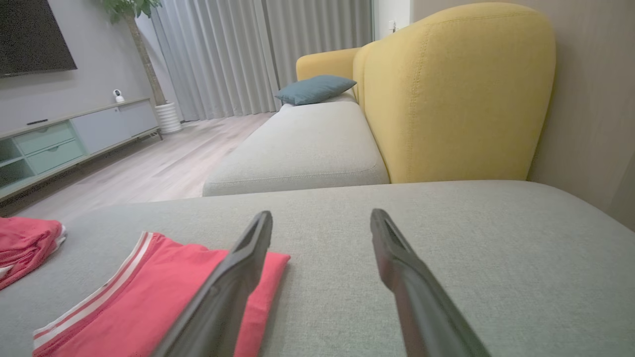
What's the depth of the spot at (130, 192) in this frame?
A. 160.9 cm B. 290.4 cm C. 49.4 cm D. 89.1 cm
A. 160.9 cm
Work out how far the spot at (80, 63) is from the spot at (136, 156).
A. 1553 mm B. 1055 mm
B. 1055 mm
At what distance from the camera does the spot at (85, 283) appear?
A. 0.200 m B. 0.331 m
B. 0.331 m
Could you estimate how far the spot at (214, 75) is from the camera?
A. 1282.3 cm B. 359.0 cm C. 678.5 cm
B. 359.0 cm
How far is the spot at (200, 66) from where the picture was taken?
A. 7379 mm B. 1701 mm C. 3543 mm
C. 3543 mm
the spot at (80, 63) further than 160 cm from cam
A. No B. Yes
B. Yes
